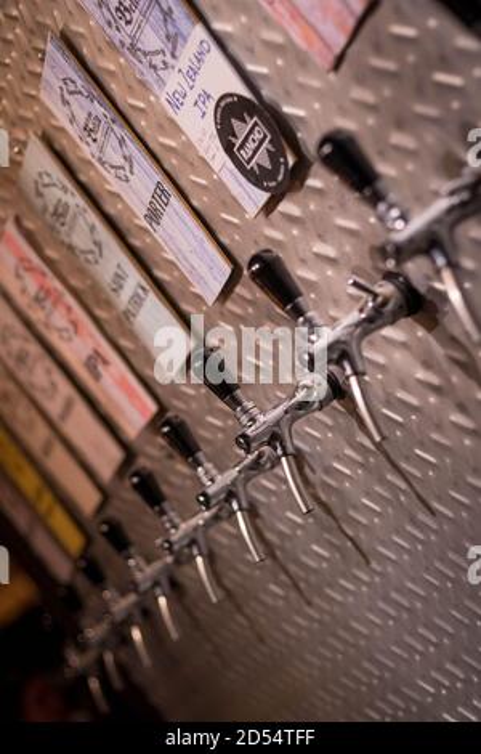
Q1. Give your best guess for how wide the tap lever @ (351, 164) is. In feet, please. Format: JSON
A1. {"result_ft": 0.1}

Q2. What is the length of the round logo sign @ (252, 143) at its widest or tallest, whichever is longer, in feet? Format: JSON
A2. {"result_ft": 0.4}

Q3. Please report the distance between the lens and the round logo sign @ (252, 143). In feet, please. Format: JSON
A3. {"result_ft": 4.1}

